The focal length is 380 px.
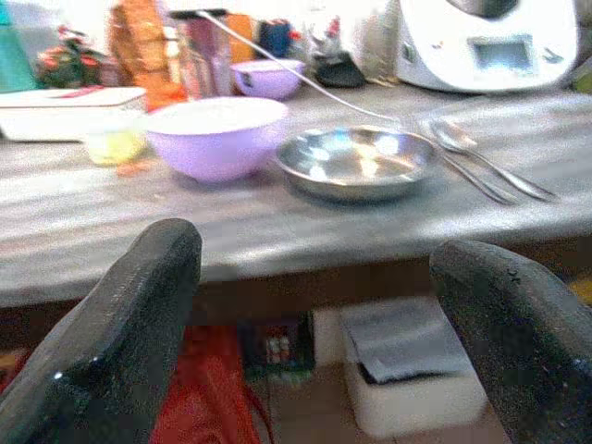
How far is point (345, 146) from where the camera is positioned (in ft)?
1.35

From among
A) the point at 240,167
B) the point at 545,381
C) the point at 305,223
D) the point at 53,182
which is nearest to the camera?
the point at 545,381

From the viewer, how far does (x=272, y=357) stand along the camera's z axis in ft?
3.37

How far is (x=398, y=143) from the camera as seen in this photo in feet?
1.31

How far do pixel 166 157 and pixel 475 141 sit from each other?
1.188 ft

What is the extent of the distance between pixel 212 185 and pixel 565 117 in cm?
50.9

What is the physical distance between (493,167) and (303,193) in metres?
0.20

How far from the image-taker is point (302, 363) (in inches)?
41.00

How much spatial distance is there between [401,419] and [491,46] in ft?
2.64

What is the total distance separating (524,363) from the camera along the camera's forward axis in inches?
2.67

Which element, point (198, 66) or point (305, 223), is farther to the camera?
point (198, 66)

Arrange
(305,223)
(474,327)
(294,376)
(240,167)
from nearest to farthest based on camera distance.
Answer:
(474,327)
(305,223)
(240,167)
(294,376)

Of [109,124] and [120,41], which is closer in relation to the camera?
[109,124]

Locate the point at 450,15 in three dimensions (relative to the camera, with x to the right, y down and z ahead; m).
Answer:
(0.268, -0.367, 0.664)

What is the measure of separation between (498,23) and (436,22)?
112 millimetres

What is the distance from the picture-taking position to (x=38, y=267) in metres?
0.28

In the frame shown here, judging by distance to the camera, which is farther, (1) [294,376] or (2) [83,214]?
(1) [294,376]

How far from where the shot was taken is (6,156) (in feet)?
1.73

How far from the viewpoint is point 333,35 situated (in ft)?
2.69

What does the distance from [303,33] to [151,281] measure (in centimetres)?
87.7

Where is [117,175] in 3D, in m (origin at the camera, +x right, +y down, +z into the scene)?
(-0.211, -0.053, 0.434)

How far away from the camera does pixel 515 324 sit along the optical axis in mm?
70

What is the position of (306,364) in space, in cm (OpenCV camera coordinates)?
(2.0, 40.0, 103.8)
